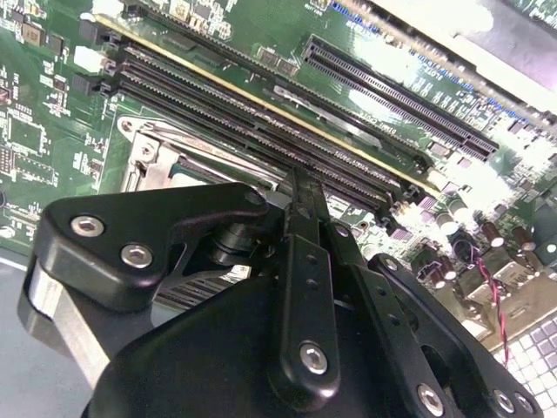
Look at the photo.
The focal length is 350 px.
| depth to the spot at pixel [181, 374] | 57 millimeters. |
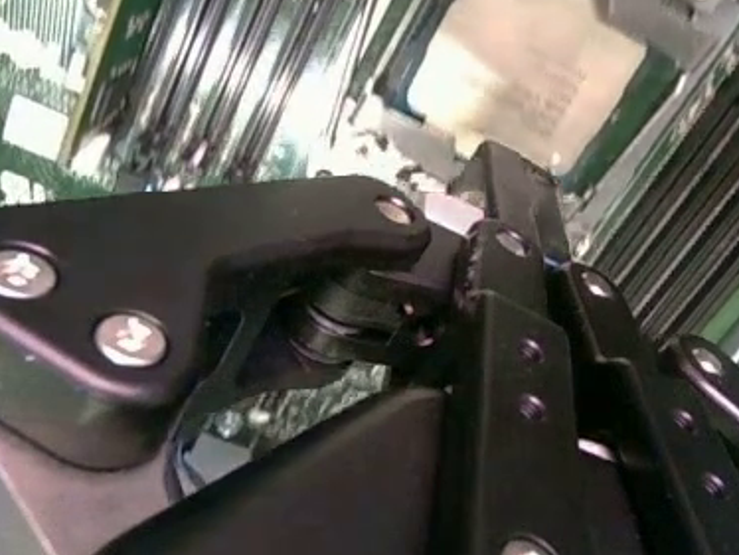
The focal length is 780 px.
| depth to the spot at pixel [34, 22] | 181 millimeters. |
